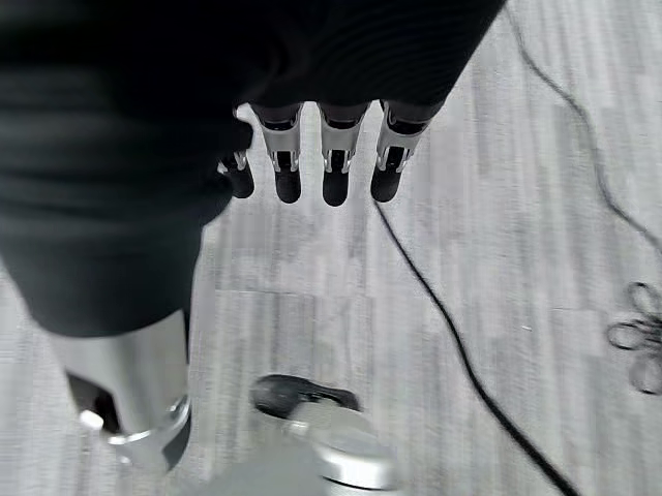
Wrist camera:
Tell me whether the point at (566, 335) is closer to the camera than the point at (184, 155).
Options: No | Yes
No

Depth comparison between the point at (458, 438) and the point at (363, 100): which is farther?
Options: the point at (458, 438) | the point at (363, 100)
the point at (458, 438)

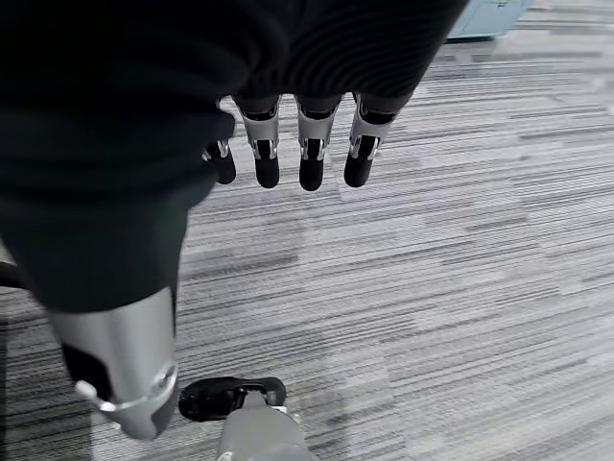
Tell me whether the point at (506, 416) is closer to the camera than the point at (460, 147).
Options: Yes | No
Yes

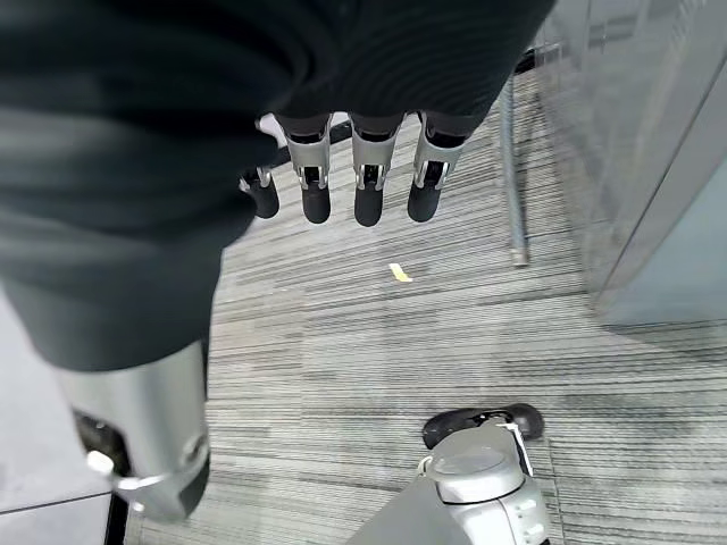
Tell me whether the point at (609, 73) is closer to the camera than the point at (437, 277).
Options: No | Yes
Yes

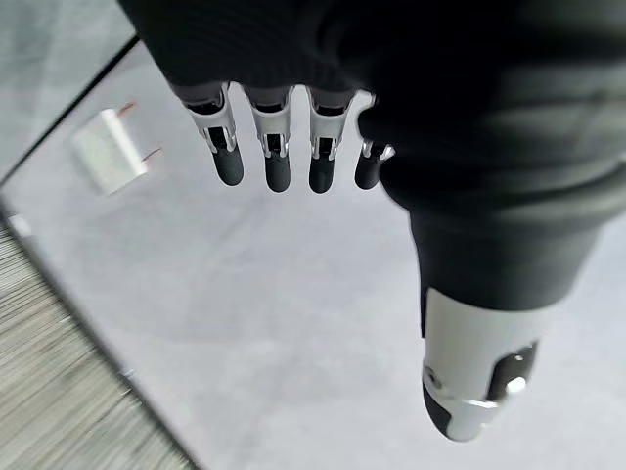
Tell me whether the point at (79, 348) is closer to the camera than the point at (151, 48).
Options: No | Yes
No

